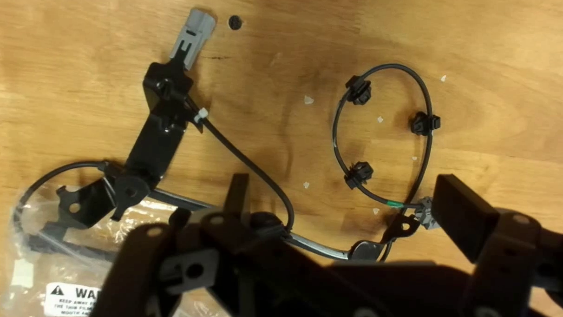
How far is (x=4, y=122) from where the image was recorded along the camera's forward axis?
24.2cm

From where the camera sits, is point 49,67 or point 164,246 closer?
point 164,246

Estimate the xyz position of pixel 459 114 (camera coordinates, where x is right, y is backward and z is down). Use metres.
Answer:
(0.151, -0.288, -0.038)

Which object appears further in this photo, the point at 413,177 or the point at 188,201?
the point at 413,177

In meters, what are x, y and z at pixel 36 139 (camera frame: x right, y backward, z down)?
(-0.179, -0.249, -0.014)

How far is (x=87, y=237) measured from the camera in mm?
258

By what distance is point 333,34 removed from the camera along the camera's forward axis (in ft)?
0.82

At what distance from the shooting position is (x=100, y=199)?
246mm

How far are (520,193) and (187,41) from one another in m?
0.33

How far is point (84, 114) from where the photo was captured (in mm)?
247

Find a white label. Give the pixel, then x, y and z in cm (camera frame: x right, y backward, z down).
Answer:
(69, 295), at (-15.3, -24.7, 9.9)

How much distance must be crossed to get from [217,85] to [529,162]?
292 millimetres

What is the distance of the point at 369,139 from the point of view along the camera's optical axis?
0.28m

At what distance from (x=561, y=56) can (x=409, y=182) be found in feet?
0.53

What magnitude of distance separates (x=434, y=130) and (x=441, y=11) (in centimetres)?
9.4

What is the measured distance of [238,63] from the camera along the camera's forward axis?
24.6cm

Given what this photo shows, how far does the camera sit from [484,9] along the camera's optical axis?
259 mm

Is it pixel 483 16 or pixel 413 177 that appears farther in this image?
pixel 413 177
